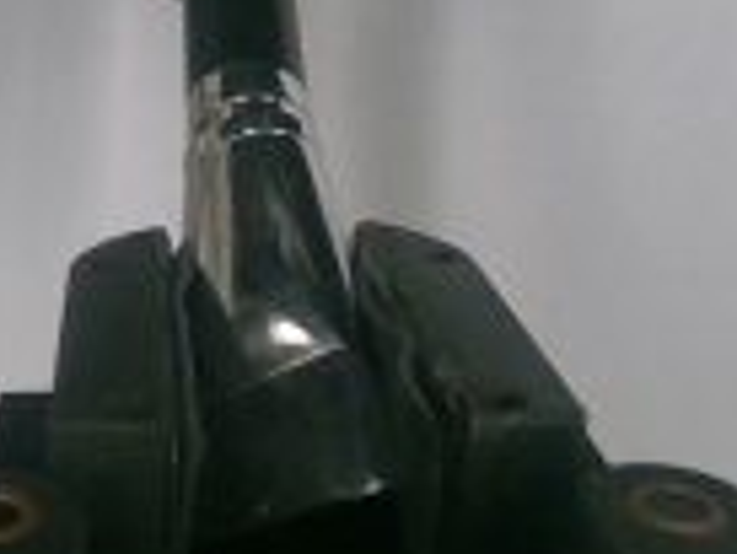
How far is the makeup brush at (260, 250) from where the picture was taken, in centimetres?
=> 8.6 cm.
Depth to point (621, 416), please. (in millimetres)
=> 235 mm.
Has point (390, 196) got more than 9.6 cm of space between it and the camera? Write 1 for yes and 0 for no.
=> 1
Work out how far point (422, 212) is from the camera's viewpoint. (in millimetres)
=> 236 mm.
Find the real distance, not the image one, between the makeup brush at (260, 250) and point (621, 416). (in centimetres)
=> 16.1 cm.
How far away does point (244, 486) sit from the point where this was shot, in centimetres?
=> 7.8 cm.
